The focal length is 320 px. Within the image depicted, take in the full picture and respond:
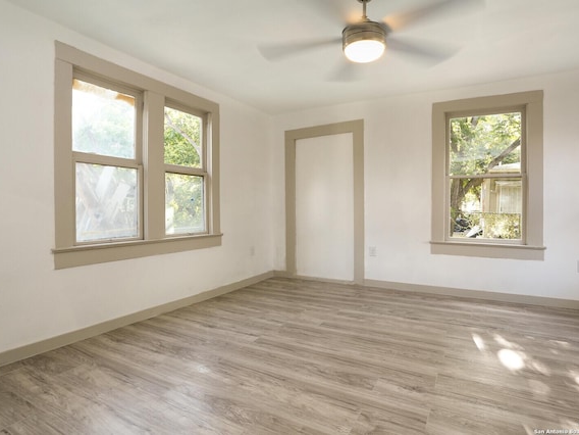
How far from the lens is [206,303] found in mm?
3713

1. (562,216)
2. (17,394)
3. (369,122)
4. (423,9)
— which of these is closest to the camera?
(17,394)

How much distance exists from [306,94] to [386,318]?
9.43 ft

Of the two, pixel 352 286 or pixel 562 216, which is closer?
pixel 562 216

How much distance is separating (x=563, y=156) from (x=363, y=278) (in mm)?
2664

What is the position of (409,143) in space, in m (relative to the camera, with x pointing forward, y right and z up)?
(4.12, 1.57, 0.97)

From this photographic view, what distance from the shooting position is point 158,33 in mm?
2677

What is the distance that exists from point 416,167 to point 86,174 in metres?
3.66

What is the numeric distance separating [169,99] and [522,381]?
3.91 meters

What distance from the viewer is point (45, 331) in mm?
2476

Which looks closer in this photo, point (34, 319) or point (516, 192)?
point (34, 319)

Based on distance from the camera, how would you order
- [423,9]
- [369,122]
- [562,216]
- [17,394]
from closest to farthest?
[17,394]
[423,9]
[562,216]
[369,122]

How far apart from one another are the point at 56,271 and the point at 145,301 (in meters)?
0.87

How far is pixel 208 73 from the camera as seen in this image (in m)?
3.48

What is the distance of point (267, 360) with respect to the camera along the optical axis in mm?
2254

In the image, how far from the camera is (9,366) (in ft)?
7.35

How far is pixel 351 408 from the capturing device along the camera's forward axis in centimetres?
168

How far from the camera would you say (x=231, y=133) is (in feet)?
14.2

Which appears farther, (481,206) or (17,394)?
(481,206)

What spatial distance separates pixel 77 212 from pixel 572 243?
16.0ft

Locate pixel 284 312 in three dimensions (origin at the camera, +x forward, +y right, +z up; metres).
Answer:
(3.32, -0.04, -1.00)

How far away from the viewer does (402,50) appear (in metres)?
2.90

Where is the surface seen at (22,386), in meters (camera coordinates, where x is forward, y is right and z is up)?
(1.98, -1.62, -1.03)
